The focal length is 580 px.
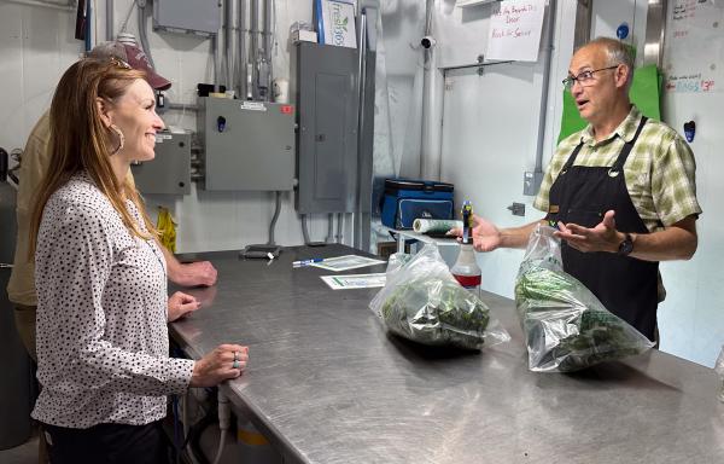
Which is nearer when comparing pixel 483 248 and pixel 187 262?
pixel 483 248

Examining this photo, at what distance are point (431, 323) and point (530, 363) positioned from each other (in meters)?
0.22

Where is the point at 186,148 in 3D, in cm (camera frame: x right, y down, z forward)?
(-92, -44, 302)

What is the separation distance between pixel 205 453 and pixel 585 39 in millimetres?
2586

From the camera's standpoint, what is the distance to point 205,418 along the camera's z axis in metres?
1.94

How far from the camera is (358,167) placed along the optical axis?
3752mm

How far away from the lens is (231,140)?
10.5 feet

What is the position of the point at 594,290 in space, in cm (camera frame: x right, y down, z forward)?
(77, 19, 191)

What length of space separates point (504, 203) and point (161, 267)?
2634mm

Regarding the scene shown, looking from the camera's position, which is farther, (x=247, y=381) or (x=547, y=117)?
(x=547, y=117)

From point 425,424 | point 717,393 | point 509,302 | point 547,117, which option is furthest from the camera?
point 547,117

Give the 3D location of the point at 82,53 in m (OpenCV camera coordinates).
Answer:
(-1.43, -0.91, 2.94)

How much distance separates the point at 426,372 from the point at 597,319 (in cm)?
36

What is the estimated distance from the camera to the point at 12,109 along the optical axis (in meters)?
2.82

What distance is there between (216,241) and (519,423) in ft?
8.93

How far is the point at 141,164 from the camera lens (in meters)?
2.96

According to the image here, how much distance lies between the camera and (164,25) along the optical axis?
303cm

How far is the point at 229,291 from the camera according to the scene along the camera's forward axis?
5.94ft

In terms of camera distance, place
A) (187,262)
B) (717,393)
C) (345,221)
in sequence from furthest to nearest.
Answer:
(345,221) > (187,262) > (717,393)

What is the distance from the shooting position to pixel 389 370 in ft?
3.87

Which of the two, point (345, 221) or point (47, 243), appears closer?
point (47, 243)

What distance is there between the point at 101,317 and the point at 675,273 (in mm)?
2475

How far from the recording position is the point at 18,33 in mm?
2793
